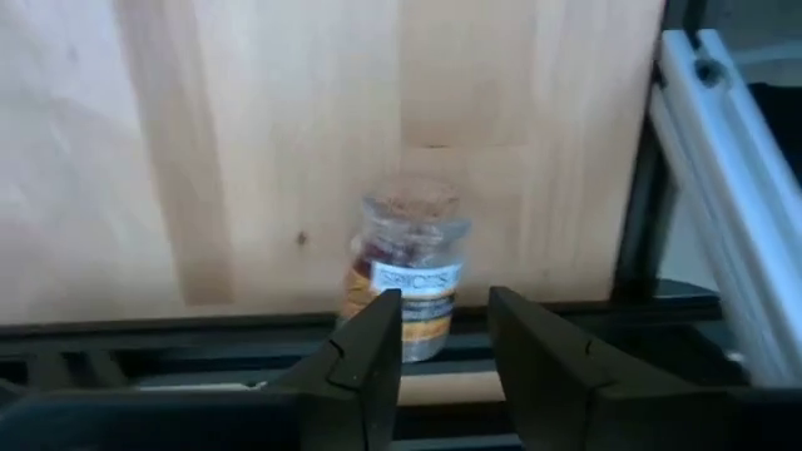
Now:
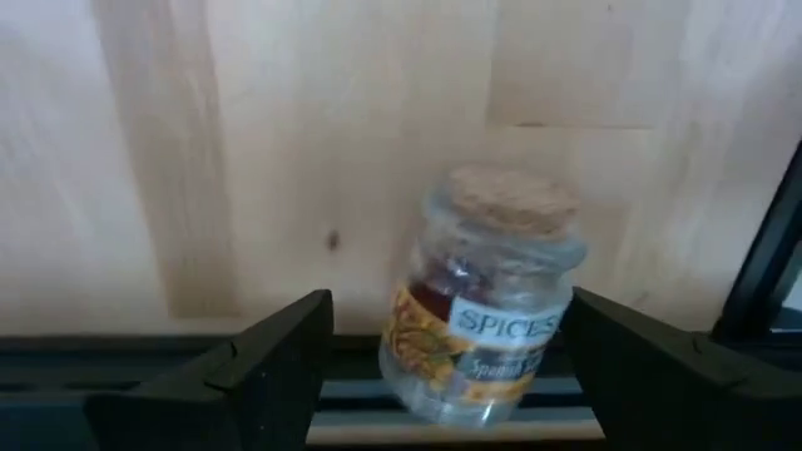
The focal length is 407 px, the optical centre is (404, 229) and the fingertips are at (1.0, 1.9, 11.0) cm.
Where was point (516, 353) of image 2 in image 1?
[431, 300]
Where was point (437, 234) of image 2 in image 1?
[368, 225]
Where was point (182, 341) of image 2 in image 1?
[193, 321]
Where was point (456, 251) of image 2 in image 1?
[379, 233]
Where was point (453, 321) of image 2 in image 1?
[376, 279]
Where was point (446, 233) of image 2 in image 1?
[372, 223]
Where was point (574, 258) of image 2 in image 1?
[460, 230]
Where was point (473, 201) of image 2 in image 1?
[385, 198]
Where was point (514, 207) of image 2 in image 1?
[411, 199]
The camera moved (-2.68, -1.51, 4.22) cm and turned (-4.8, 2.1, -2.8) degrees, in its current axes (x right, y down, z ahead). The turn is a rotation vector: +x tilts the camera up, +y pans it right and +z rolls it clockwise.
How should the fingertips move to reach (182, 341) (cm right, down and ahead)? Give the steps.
Match in image 1: (193, 321)
Lens distortion: small
Corrected for the turn = (193, 321) rotated by (4.8, -2.1, 2.8) degrees = (173, 276)
Shift in y = 276 - 341 = -65 px
Pixels from centre = 276 - 229 = 47 px
Depth = (focal length * move down - pixels from centre * move ahead) / shift = (407 * (-1.51) - 47 * 4.22) / (-65) = (-614.57 - 198.34) / (-65) = -812.91 / (-65) = 12.5 cm
Right of the camera = (x - centre x) * depth / focal length = (182 - 404) * 12.5 / 407 = -6.8 cm
Down from the camera = (y - centre y) * depth / focal length = (341 - 229) * 12.5 / 407 = 3.4 cm
Offset = (right, down, depth) - fingertips = (-6.8, 3.4, 12.5) - (1.0, 1.9, 11.0) = (-7.8, 1.5, 1.5) cm
Is that point where the fingertips would close? no
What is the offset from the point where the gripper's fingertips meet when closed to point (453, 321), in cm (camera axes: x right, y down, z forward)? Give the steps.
Match in image 1: (376, 279)
Lens distortion: small
Corrected for the turn = (376, 279) rotated by (4.8, -2.1, 2.8) degrees = (360, 243)
Shift in x = 360 - 453 = -93 px
Pixels from centre = 360 - 404 = -44 px
Depth = (focal length * move right - pixels from centre * move ahead) / shift = (407 * (-2.68) - (-44) * 4.22) / (-93) = (-1090.76 - (-185.68)) / (-93) = -905.08 / (-93) = 9.7 cm
Right of the camera = (x - centre x) * depth / focal length = (453 - 404) * 9.7 / 407 = 1.2 cm
Down from the camera = (y - centre y) * depth / focal length = (321 - 229) * 9.7 / 407 = 2.2 cm
Offset = (right, down, depth) - fingertips = (1.2, 2.2, 9.7) - (1.0, 1.9, 11.0) = (0.2, 0.3, -1.3) cm
Is that point where the fingertips would close? yes
